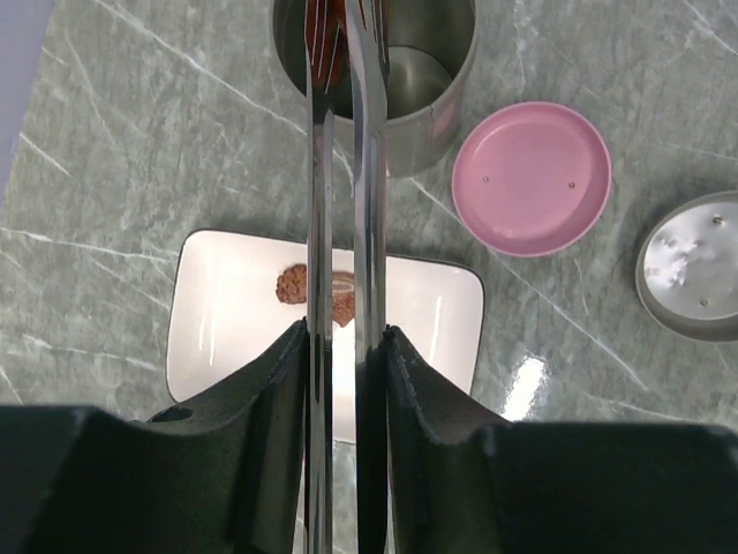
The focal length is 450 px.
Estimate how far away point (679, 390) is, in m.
0.356
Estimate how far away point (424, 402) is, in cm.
8.5
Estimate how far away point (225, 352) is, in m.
0.384
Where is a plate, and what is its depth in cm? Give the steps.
Location: (532, 178)
Edge pixels: (479, 126), (585, 232)
Size in the image = √((585 - 479)² + (232 - 126)²) = 150 px
Real size ≈ 11.2 cm
Distance = focal length · real size / size in the image = 450 · 11.2 / 150 = 33.6 cm
